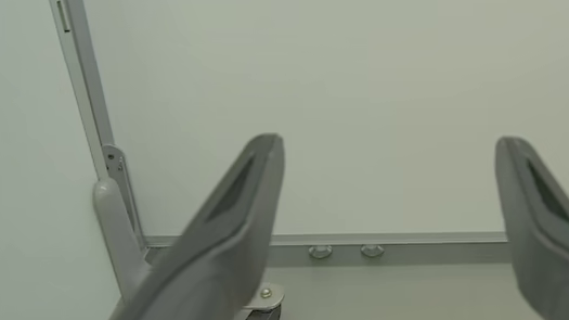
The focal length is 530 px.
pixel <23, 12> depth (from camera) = 51 cm
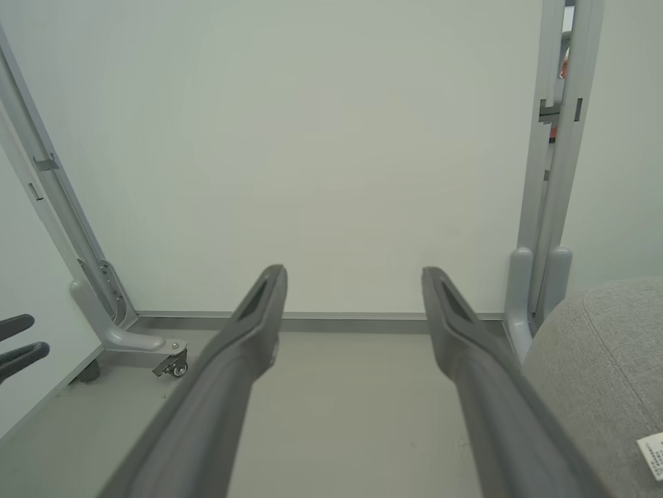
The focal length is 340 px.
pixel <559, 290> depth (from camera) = 61 cm
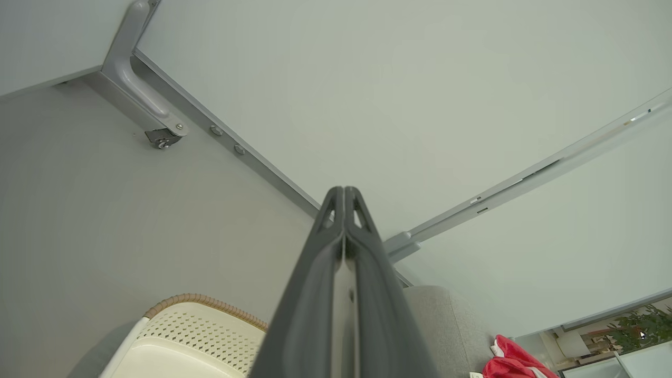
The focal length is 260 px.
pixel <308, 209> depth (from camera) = 86 cm
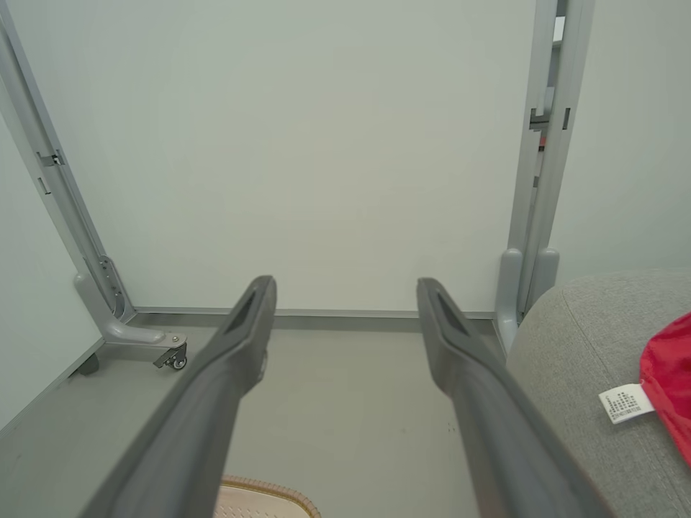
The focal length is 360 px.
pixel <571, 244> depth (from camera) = 66 cm
